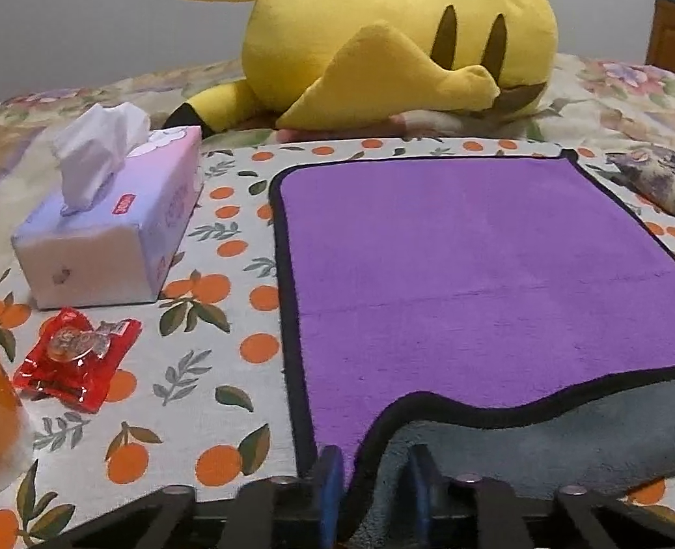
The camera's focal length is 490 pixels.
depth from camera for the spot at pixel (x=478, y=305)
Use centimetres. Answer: 26.6 centimetres.
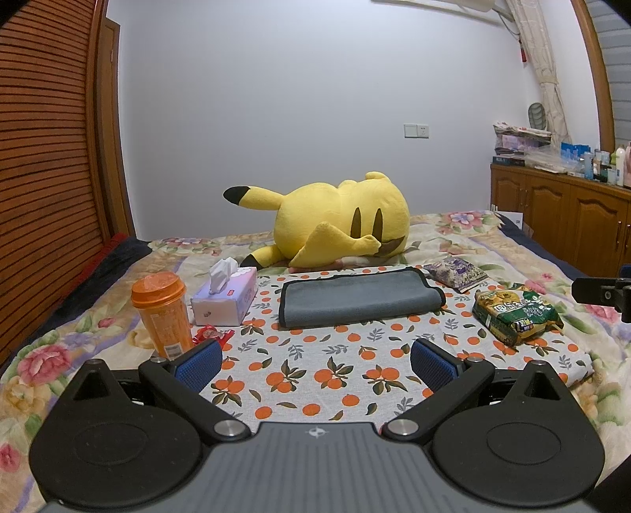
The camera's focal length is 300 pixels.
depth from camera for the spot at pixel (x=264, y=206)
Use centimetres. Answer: 79.0 centimetres.
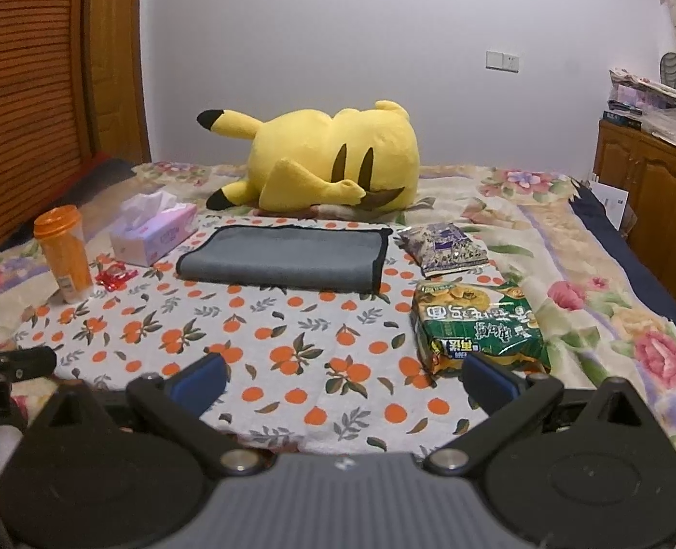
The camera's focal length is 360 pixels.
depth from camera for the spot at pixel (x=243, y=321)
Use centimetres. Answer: 42.1 centimetres.
